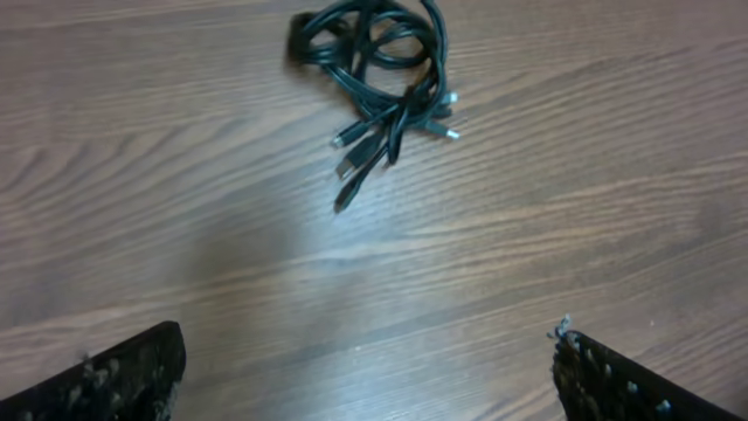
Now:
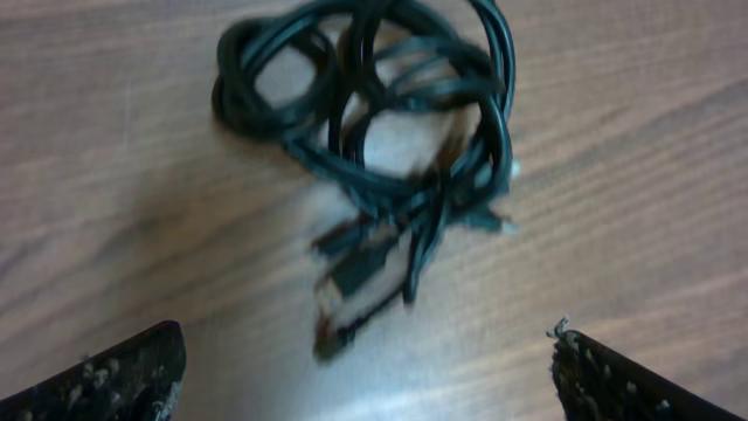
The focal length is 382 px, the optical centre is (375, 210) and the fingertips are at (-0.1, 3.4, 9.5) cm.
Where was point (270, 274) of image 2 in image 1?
[310, 155]
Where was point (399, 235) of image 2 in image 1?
[385, 129]
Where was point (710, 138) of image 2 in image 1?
[584, 94]
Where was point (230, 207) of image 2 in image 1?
[288, 115]
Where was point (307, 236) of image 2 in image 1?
[332, 134]
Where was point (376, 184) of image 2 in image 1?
[372, 96]
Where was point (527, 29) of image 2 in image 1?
[460, 26]
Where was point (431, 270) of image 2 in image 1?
[407, 161]
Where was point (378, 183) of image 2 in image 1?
[373, 93]
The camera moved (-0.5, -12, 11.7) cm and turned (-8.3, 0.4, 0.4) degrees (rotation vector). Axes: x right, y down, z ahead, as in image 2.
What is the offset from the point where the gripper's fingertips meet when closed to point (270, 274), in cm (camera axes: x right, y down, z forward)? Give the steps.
Same point in image 1: (310, 155)
Lens distortion: small
With the camera's turn undone = (310, 155) rotated by (8.3, -0.4, -0.4) degrees = (305, 97)
Shift in y = 97 - 274 = -177 px
Pixels from centre = 97 - 210 = -113 px
Depth = (focal length × move down - pixels from centre × move ahead) / shift = (382 × (-12) - (-113) × 11.7) / (-177) = (-4584 - (-1322.1)) / (-177) = -3261.9 / (-177) = 18.4 cm
Right of the camera = (x - centre x) × depth / focal length = (270 - 375) × 18.4 / 382 = -5.1 cm
Down from the camera = (y - centre y) × depth / focal length = (274 - 210) × 18.4 / 382 = 3.1 cm
From the fingertips = (right, down, depth) - fingertips = (-5.1, 3.1, 18.4) - (-0.1, 3.4, 9.5) = (-5.0, -0.3, 8.9) cm
Between the fingers? no
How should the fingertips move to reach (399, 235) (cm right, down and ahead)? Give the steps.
Same point in image 1: (385, 129)
Lens distortion: small
With the camera's turn undone = (385, 129) rotated by (8.3, -0.4, -0.4) degrees = (382, 69)
Shift in y = 69 - 235 = -166 px
Pixels from centre = 69 - 210 = -141 px
Depth = (focal length × move down - pixels from centre × move ahead) / shift = (382 × (-12) - (-141) × 11.7) / (-166) = (-4584 - (-1649.7)) / (-166) = -2934.3 / (-166) = 17.7 cm
Right of the camera = (x - centre x) × depth / focal length = (399 - 375) × 17.7 / 382 = 1.1 cm
Down from the camera = (y - centre y) × depth / focal length = (235 - 210) × 17.7 / 382 = 1.2 cm
From the fingertips = (right, down, depth) - fingertips = (1.1, 1.2, 17.7) - (-0.1, 3.4, 9.5) = (1.2, -2.2, 8.2) cm
Between the fingers? no
